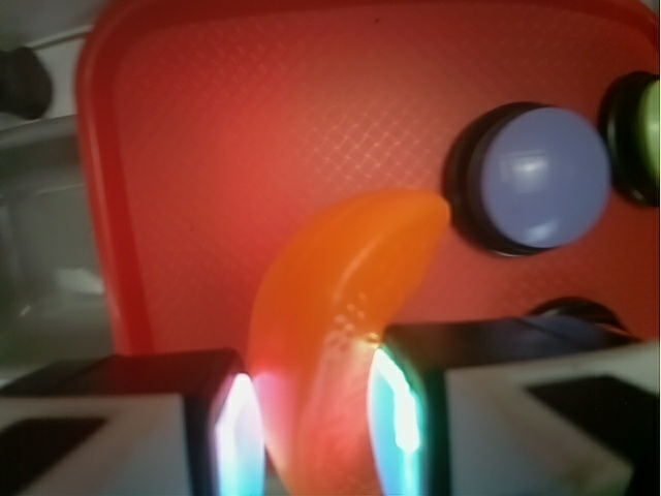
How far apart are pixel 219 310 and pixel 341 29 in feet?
0.572

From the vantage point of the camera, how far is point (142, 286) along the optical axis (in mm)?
196

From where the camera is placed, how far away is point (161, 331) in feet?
0.657

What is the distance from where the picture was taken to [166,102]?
0.609 ft

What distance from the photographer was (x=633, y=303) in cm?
20.9

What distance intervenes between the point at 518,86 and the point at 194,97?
0.187m

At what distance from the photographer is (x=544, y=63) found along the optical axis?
0.188 meters

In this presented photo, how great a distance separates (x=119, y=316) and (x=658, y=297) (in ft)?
1.129

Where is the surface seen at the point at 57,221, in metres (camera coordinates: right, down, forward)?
(-0.156, -0.019, 0.197)

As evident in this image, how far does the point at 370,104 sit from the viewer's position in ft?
0.622

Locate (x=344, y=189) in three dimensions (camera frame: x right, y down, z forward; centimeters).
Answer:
(1.7, -3.6, 19.2)

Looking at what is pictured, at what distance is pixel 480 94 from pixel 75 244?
10.07 inches

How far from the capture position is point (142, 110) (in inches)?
7.31

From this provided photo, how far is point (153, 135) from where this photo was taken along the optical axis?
0.615 feet

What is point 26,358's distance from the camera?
0.207m

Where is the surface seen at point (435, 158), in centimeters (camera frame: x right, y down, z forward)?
(6.9, -5.4, 19.2)

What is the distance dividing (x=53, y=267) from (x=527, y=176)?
0.277m

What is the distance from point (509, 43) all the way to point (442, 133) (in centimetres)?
6.8
